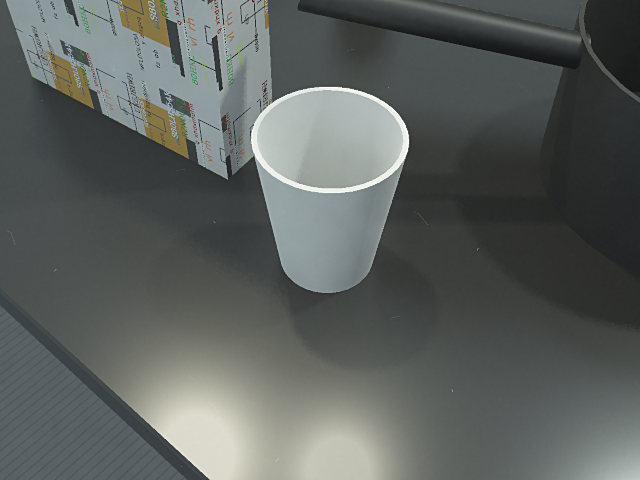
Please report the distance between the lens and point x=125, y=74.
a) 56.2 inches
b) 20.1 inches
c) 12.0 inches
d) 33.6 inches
b) 20.1 inches
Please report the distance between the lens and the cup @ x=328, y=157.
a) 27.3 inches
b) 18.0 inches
b) 18.0 inches
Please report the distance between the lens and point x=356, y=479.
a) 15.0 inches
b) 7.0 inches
a) 15.0 inches
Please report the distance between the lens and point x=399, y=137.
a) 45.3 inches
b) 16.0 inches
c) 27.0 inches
b) 16.0 inches
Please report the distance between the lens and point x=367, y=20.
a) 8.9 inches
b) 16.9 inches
b) 16.9 inches
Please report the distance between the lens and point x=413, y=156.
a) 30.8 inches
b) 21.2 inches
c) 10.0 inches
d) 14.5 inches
b) 21.2 inches
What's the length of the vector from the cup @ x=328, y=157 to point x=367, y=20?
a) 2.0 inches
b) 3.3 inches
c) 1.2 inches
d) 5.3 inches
b) 3.3 inches
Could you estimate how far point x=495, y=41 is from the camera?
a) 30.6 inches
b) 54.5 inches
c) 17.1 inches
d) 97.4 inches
c) 17.1 inches
